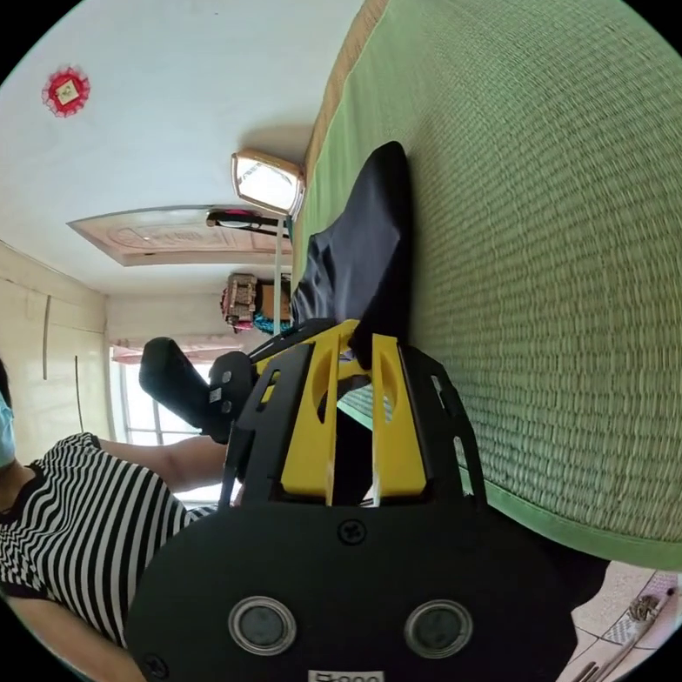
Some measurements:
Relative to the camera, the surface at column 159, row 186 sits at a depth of 961 mm.
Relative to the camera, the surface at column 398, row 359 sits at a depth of 103 mm.
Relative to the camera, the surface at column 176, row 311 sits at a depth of 2832 mm.
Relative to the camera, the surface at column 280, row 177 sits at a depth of 956 mm.
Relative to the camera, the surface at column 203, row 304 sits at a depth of 2933 mm.
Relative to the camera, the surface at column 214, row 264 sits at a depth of 2125 mm.
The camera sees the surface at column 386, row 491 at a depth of 58 mm.
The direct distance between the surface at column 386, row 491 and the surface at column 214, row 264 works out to 2543 mm.
